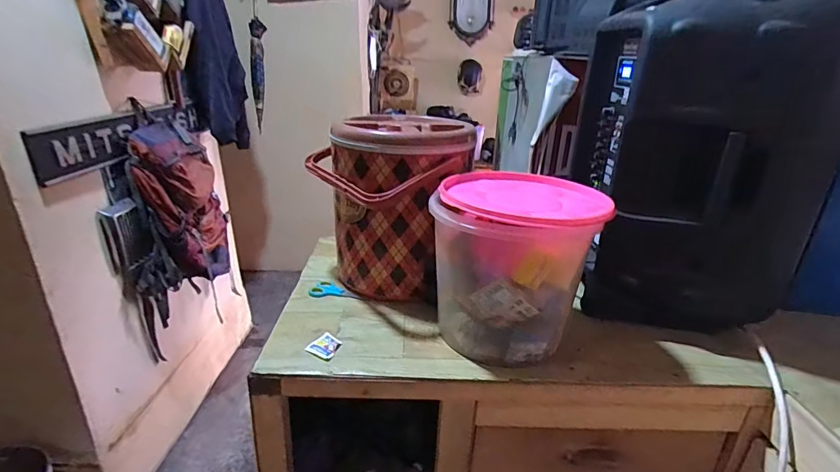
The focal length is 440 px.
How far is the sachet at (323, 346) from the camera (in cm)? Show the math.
Edge pixels: (332, 334), (316, 356)
Physical span ≈ 4.3 cm
Span in the image = √((332 - 316)² + (356 - 334)²) = 27 px
Depth = focal length × physical span / span in the image = 440 × 4.3 / 27 = 70.1 cm
